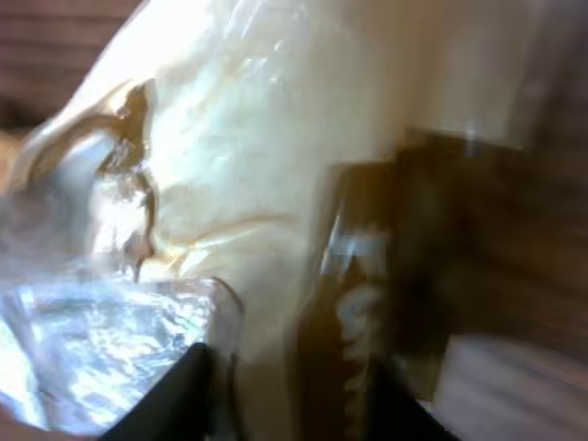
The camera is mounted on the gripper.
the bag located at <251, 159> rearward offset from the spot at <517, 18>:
23mm
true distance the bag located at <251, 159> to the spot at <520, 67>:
58mm
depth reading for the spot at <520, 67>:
74mm
